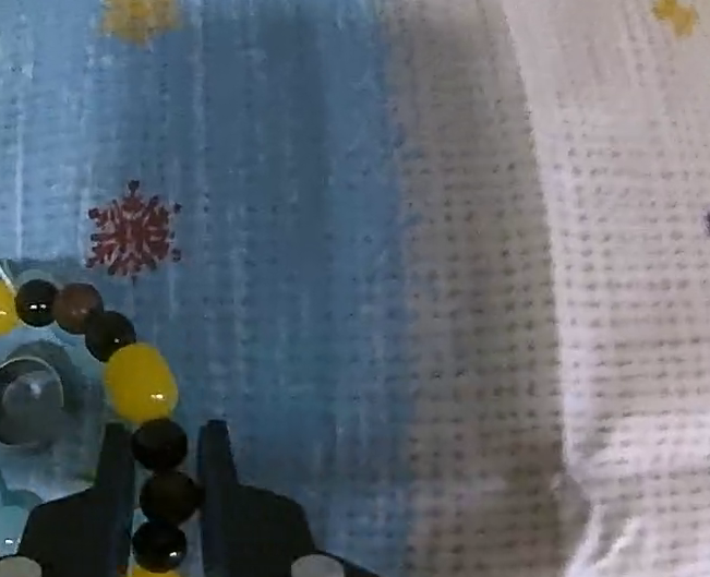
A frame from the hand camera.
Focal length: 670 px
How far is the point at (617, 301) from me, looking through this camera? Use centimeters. Looks like 14.2 centimeters.
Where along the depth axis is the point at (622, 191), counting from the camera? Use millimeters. I'd estimate 149 millimeters.
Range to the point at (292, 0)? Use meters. Somewhere near 0.161 meters.
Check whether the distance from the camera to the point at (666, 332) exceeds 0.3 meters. No.
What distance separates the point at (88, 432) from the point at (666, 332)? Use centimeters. 12.8 centimeters
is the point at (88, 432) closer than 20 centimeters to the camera Yes.
